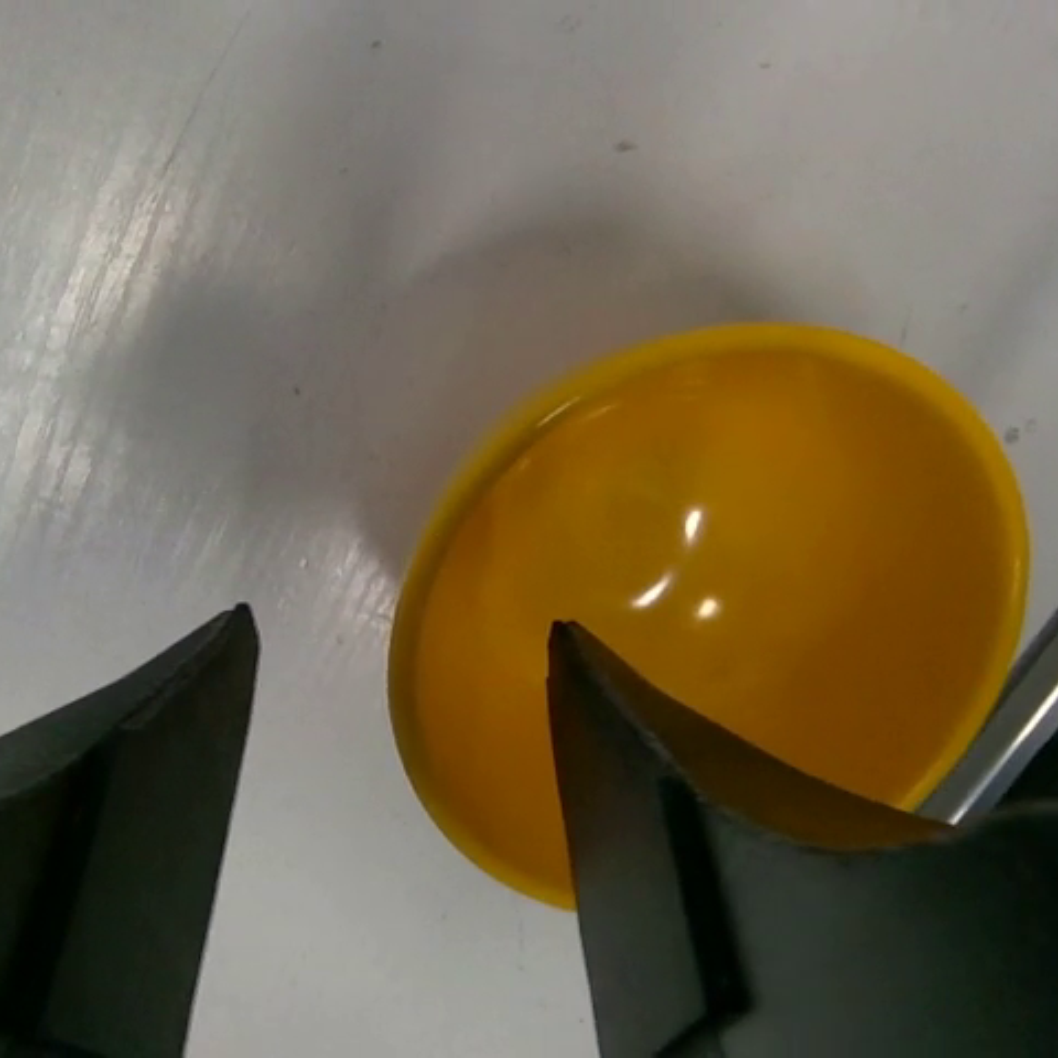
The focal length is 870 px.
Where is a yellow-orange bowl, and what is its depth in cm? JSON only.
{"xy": [770, 508], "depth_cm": 18.3}
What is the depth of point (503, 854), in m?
0.156
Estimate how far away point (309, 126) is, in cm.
15.7
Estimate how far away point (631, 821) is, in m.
0.088
